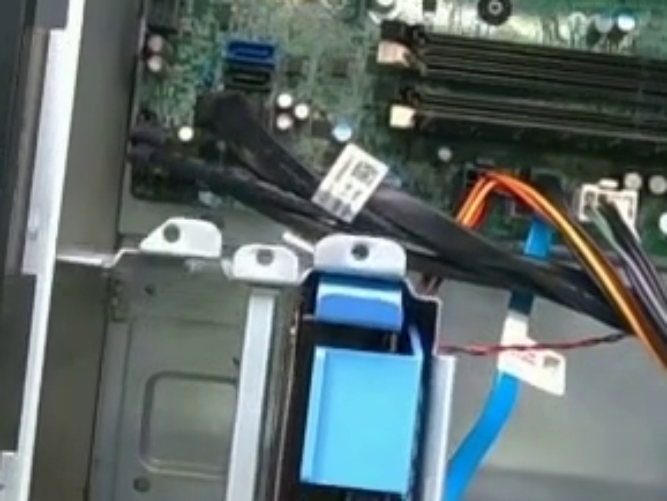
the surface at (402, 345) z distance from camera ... 0.18 m
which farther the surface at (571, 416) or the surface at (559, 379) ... the surface at (571, 416)
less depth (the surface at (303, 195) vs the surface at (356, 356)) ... the surface at (356, 356)
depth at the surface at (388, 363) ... 0.17 m
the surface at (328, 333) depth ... 0.18 m
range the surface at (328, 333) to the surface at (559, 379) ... 0.12 m
